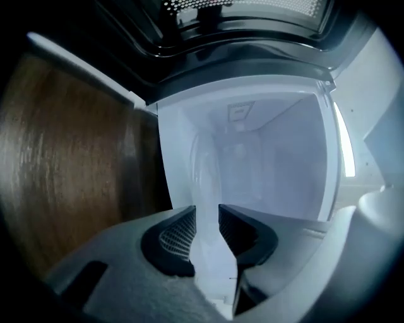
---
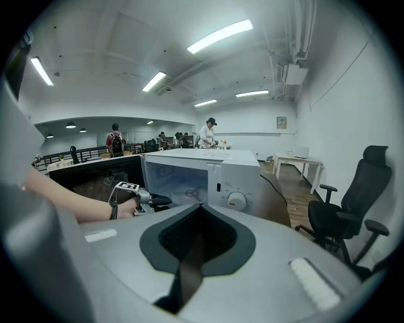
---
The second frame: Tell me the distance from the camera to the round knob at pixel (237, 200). roughly 18.2 cm
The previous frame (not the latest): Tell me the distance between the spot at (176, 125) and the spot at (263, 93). roughly 11.0 cm
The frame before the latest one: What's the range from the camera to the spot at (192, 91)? roughly 9.1 cm
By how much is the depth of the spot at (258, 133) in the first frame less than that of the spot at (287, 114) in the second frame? 296.9 cm
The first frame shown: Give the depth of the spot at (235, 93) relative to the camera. roughly 9.0 cm
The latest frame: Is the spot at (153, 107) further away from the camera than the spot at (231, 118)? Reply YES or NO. NO
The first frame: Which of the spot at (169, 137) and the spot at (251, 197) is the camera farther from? the spot at (251, 197)
